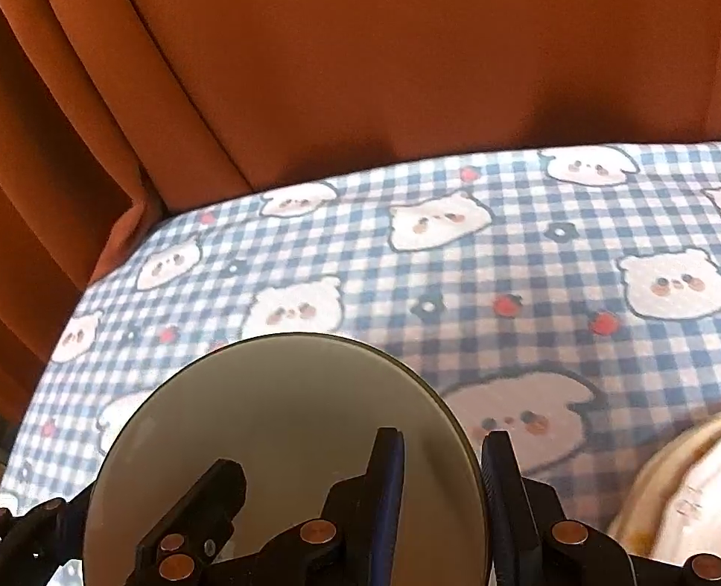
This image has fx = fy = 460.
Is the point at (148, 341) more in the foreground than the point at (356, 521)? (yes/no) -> no
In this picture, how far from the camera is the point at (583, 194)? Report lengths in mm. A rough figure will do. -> 421
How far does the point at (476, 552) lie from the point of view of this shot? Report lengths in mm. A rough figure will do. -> 88
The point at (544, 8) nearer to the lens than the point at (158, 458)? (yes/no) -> no
